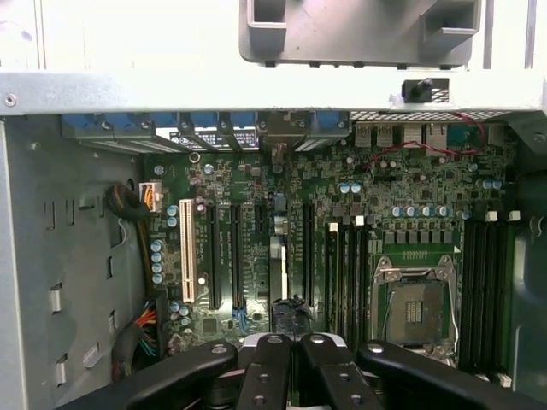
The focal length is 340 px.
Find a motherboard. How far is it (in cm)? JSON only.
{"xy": [350, 231], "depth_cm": 28.9}
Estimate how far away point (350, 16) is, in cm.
29.1
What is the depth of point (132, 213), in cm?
22.7
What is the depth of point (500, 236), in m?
0.295
